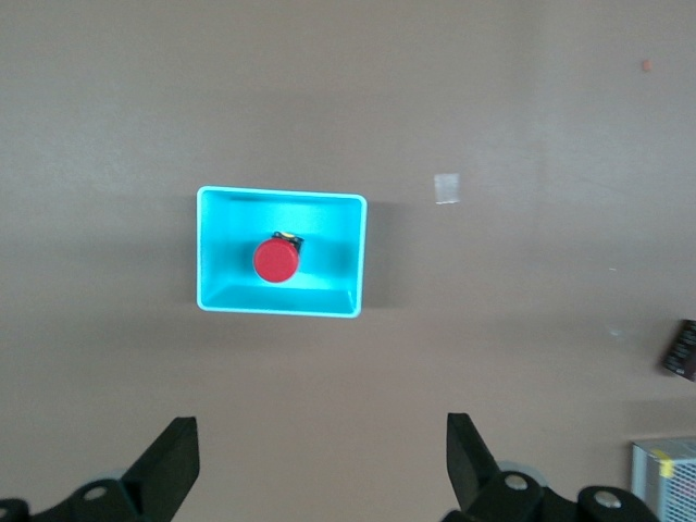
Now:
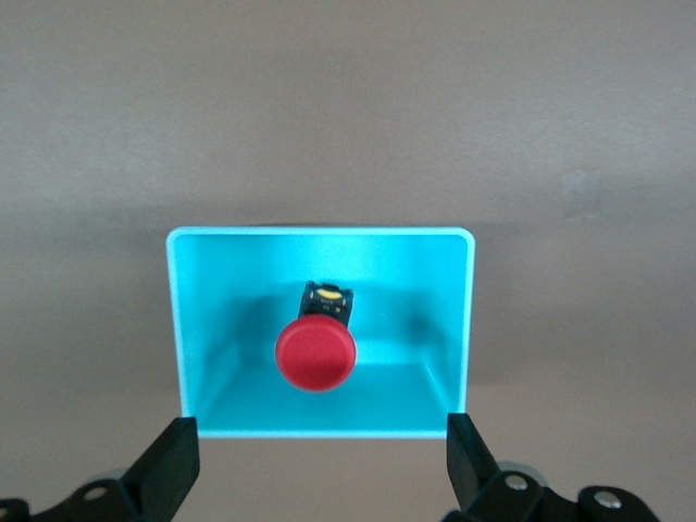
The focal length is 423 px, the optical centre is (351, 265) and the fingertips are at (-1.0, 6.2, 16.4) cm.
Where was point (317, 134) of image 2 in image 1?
[287, 142]
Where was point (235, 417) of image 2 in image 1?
[227, 302]
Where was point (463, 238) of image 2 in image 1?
[359, 201]
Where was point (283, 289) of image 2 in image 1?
[260, 237]
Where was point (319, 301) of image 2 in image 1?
[280, 237]
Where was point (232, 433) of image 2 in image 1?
[225, 309]
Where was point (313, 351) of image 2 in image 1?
[274, 258]
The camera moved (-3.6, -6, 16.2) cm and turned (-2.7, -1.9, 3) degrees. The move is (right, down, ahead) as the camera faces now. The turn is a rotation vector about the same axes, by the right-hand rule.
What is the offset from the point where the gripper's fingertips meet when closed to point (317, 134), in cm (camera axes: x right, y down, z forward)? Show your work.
In image 1: (287, 142)
Lens distortion: small
With the camera's turn undone = (287, 142) rotated by (2.7, 1.9, -3) degrees = (294, 124)
Parallax in x = 294 - 317 = -23 px
Pixels from centre = 294 - 351 = -57 px
Depth = (focal length · move right - pixels from centre · move ahead) / parallax = (423 · (-3.6) - (-57) · 16.2) / (-23) = (-1522.8 - (-923.4)) / (-23) = -599.4 / (-23) = 26.1 cm
Right of the camera = (x - centre x) · depth / focal length = (317 - 351) · 26.1 / 423 = -2.1 cm
Down from the camera = (y - centre y) · depth / focal length = (134 - 265) · 26.1 / 423 = -8.1 cm
From the fingertips = (right, down, depth) - fingertips = (-2.1, -8.1, 26.1) - (-1.0, 6.2, 16.4) = (-1.1, -14.3, 9.7) cm
Between the fingers? no
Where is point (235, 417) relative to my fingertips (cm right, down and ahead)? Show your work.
In image 1: (227, 302)
Lens distortion: small
With the camera's turn undone = (227, 302) rotated by (2.7, 1.9, -3) degrees = (244, 288)
Parallax in y = 288 - 417 = -129 px
Pixels from centre = 288 - 265 = 23 px
Depth = (focal length · move down - pixels from centre · move ahead) / parallax = (423 · (-6) - 23 · 16.2) / (-129) = (-2538 - 372.6) / (-129) = -2910.6 / (-129) = 22.6 cm
Right of the camera = (x - centre x) · depth / focal length = (235 - 351) · 22.6 / 423 = -6.2 cm
Down from the camera = (y - centre y) · depth / focal length = (417 - 265) · 22.6 / 423 = 8.1 cm
From the fingertips = (right, down, depth) - fingertips = (-6.2, 8.1, 22.6) - (-1.0, 6.2, 16.4) = (-5.2, 1.9, 6.2) cm
Between the fingers? no
